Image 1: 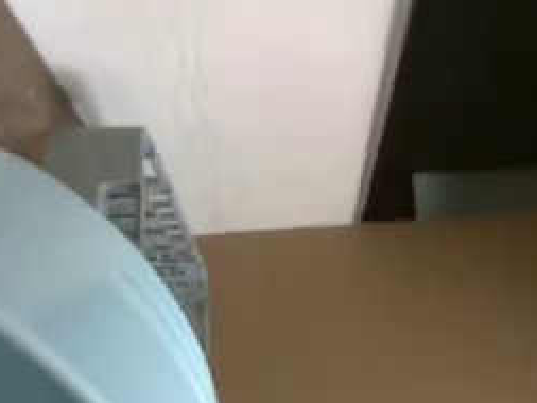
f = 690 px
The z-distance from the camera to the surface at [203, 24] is 0.69 m.
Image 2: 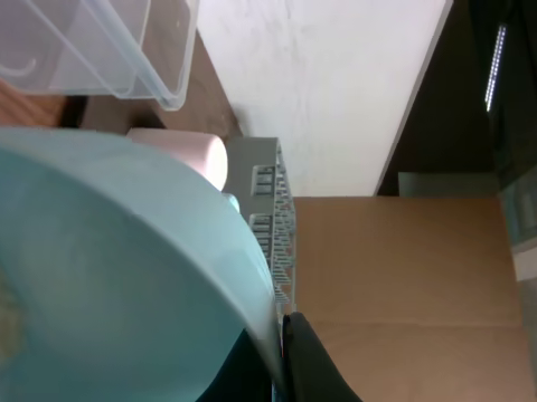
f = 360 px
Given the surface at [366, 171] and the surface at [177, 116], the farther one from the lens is the surface at [366, 171].
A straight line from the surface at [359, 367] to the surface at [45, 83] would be 1.18 m long.
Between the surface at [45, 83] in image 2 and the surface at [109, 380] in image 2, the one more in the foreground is the surface at [109, 380] in image 2.
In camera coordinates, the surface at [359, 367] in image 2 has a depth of 1.14 m.
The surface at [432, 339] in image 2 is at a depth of 1.13 m.
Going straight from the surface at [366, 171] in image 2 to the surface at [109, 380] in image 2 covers 1.03 m.
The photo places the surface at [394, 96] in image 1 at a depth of 0.89 m.
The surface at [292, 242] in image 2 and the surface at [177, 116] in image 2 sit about 0.73 m from each other.
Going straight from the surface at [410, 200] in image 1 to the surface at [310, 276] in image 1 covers 0.23 m.
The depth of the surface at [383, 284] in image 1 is 1.30 m.
